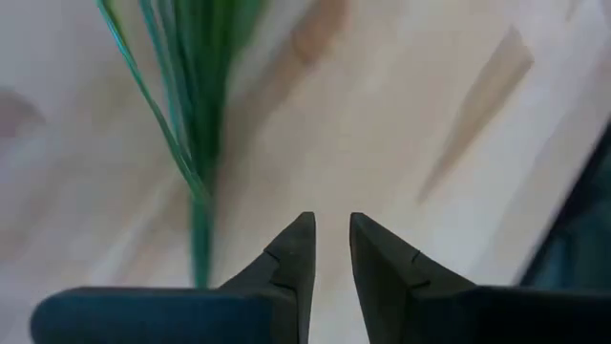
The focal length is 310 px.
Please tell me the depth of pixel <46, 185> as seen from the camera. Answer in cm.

It's 10 cm away.

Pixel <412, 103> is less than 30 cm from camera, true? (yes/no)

yes

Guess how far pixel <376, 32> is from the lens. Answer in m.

About 0.14 m from the camera.

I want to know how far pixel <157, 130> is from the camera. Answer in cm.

Roughly 11 cm from the viewpoint.

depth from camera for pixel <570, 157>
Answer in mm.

I'd say 230 mm.

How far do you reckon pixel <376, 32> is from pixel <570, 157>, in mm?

Estimated: 197 mm.

